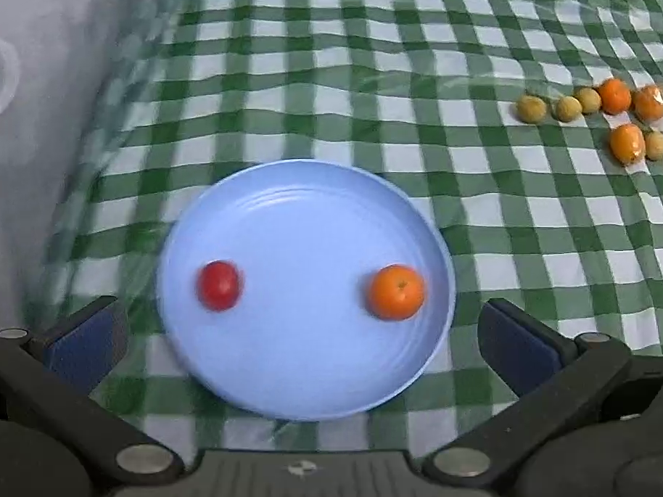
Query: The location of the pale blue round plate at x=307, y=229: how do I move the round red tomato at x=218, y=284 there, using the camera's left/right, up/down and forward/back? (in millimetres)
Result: 58 millimeters right, 32 millimeters up, 49 millimeters forward.
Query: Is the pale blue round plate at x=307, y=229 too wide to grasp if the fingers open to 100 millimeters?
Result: Yes.
